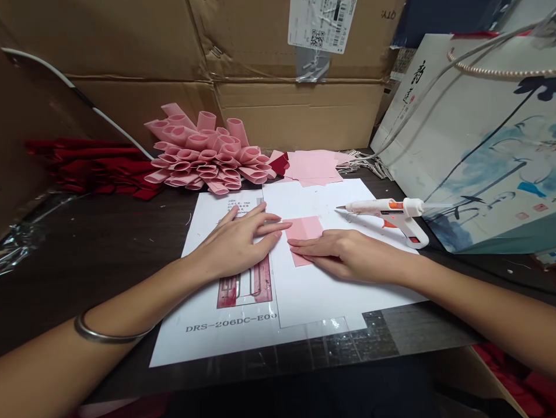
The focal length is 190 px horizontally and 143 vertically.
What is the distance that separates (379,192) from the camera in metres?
0.351

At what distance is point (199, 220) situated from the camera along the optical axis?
31.7 centimetres

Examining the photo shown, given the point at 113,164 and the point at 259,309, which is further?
the point at 113,164

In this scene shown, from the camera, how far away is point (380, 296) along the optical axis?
0.211m

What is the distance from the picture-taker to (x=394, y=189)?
0.358 m

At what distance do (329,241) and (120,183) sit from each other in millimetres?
390

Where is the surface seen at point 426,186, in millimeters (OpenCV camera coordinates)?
(250, -50, 286)

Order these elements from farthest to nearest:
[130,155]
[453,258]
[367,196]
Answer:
[130,155] > [367,196] > [453,258]

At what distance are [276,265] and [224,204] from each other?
0.565ft

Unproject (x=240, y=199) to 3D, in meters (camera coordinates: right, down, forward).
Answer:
(-0.066, -0.023, 0.351)

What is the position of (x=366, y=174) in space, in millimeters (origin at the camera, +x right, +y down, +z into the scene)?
(200, -104, 401)

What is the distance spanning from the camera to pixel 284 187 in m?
0.365

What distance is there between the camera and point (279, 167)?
0.402 meters

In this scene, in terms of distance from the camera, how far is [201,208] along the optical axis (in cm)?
33.7

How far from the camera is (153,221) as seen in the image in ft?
1.049

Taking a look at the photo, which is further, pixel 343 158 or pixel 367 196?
pixel 343 158

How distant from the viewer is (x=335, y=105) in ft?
1.255

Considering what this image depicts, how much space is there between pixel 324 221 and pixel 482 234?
20.1 cm

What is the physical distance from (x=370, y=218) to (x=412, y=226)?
0.242 feet

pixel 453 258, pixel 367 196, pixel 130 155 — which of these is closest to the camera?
pixel 453 258

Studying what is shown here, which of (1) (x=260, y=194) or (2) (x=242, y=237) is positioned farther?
(1) (x=260, y=194)

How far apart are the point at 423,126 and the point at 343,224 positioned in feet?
0.870

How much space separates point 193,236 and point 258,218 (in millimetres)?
112
